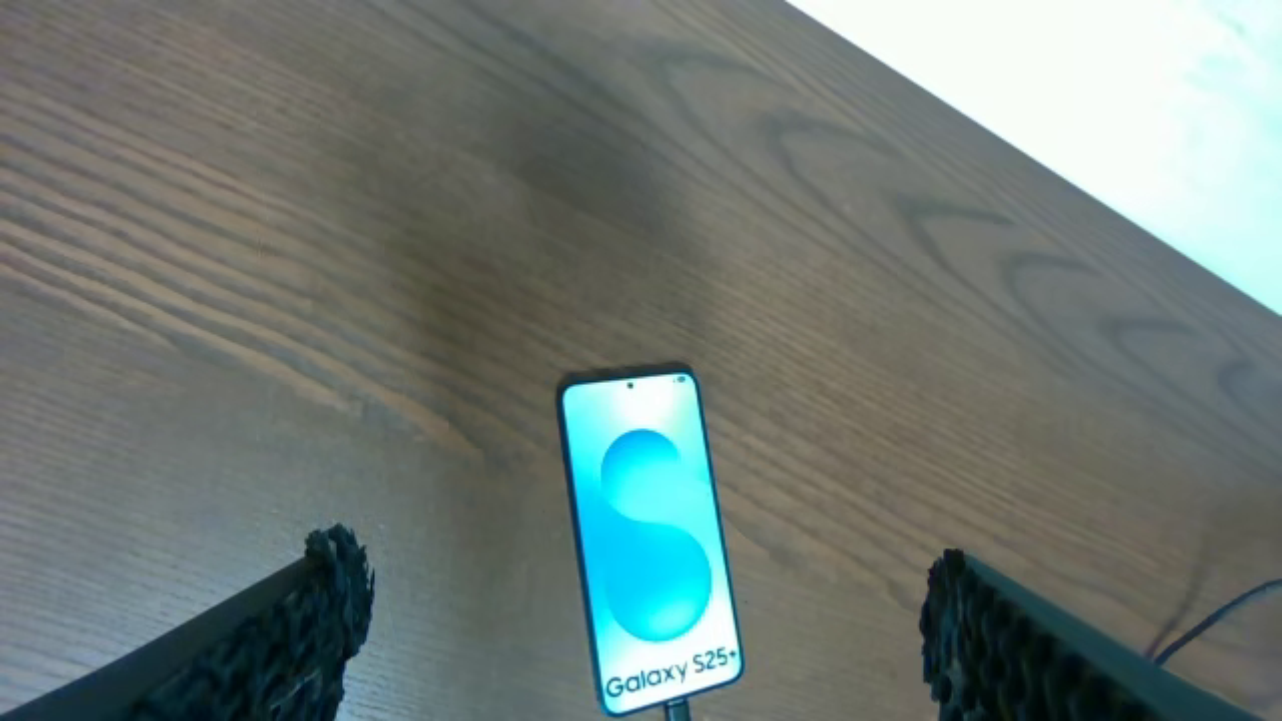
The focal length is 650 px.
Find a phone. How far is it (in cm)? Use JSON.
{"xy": [666, 641], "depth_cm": 31.0}
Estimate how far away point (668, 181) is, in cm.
37.5
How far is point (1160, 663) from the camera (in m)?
0.437
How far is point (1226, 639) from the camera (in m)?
0.466
